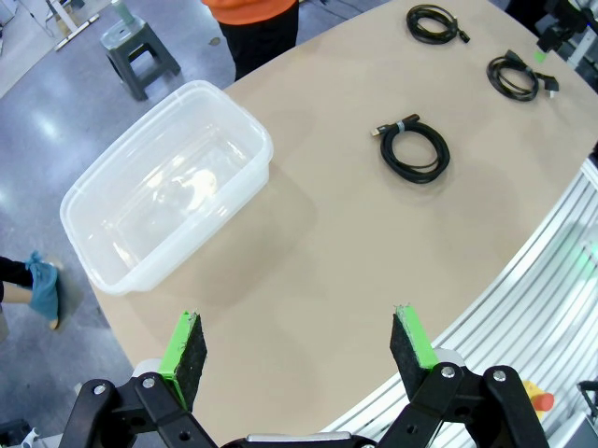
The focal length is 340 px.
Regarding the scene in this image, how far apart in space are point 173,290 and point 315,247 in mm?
242

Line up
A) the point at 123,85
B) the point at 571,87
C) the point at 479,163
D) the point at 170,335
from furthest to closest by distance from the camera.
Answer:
1. the point at 123,85
2. the point at 571,87
3. the point at 479,163
4. the point at 170,335

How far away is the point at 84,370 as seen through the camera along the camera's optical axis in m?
1.35

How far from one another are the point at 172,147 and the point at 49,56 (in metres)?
2.87

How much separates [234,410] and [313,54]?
2.247 feet

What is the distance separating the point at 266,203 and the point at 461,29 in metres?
0.64

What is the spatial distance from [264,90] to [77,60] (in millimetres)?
2451

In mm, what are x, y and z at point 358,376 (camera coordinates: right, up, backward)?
(89, -214, -460)

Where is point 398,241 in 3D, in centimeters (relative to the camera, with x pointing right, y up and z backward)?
(15.9, -1.6, -51.6)

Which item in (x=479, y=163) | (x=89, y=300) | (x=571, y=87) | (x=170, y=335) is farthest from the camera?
(x=89, y=300)

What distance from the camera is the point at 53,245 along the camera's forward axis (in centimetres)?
157.2

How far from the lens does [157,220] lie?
556mm

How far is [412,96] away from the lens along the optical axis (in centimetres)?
59.7

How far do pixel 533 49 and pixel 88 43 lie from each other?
2.95m

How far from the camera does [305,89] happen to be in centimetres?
62.2

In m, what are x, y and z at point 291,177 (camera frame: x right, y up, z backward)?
(-0.009, 0.089, -0.565)

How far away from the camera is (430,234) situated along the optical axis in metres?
0.51

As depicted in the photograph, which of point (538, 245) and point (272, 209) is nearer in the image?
point (272, 209)

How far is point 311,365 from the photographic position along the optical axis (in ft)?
1.55

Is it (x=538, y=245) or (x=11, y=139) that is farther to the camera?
(x=11, y=139)

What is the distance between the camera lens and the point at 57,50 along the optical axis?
2135mm

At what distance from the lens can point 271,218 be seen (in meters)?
0.55

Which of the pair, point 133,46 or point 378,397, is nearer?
point 378,397
